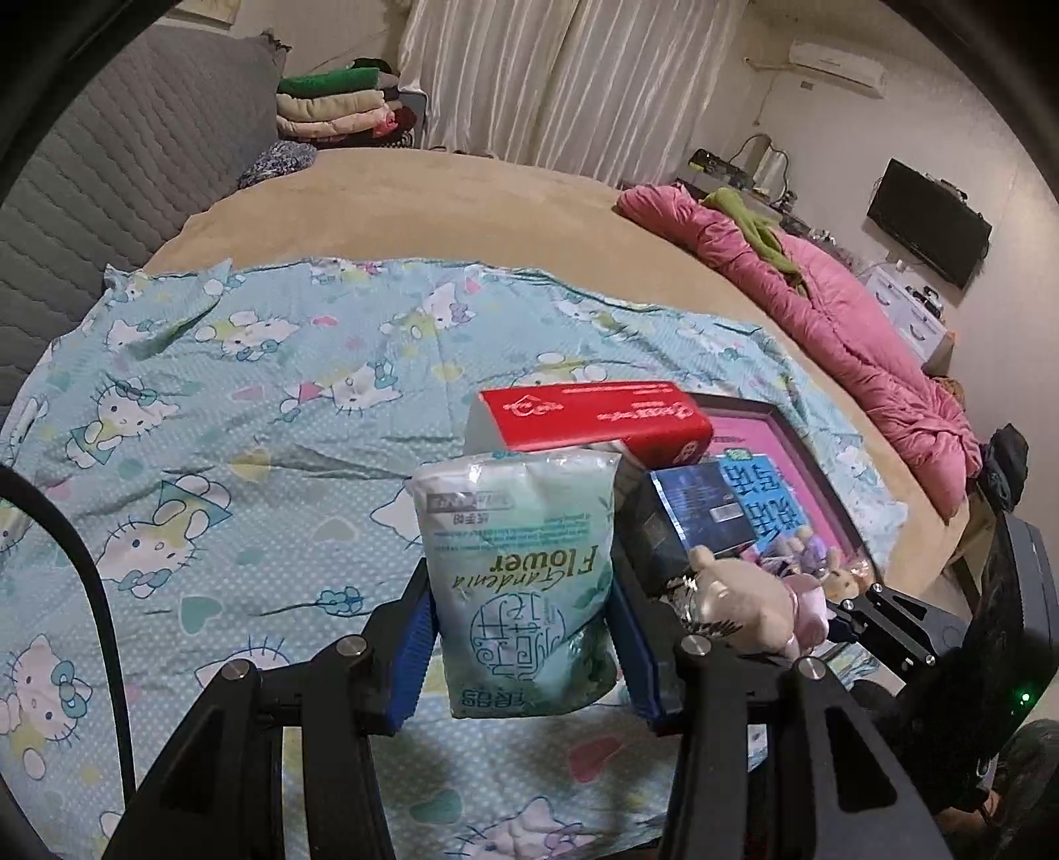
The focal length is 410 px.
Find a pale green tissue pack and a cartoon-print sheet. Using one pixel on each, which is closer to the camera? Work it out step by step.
Pale green tissue pack: at (516, 532), depth ≈ 9.7 cm
Cartoon-print sheet: at (230, 434), depth ≈ 26.1 cm
Depths: 9.7 < 26.1
Closer to the camera: pale green tissue pack
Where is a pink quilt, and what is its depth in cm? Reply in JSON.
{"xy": [840, 327], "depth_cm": 76.3}
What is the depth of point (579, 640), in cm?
10.1
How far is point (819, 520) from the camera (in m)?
0.39
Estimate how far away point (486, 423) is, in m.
0.26
